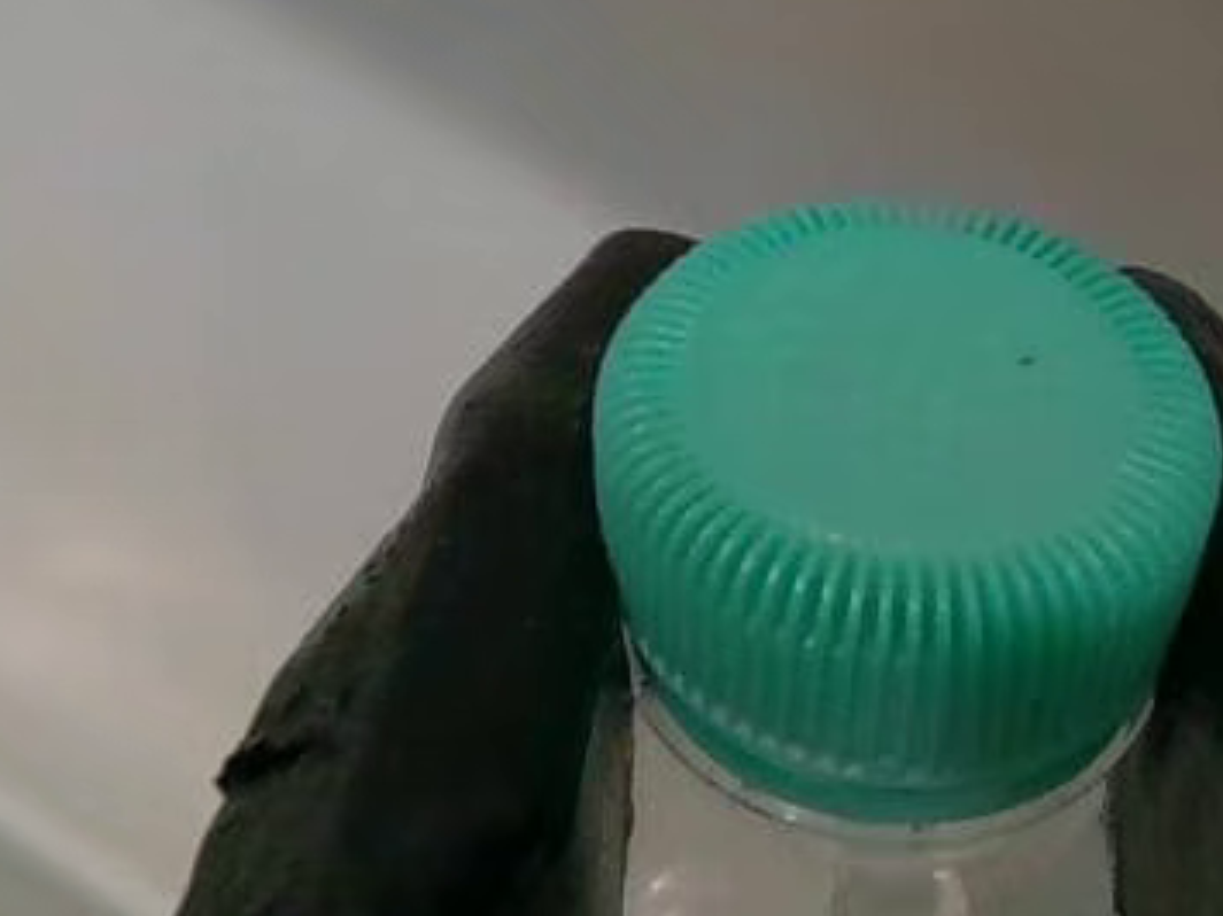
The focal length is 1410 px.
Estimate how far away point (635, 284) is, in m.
0.081
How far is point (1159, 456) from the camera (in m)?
0.068
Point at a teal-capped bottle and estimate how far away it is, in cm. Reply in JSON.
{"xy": [914, 449], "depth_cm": 6.7}
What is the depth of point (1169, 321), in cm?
8.0
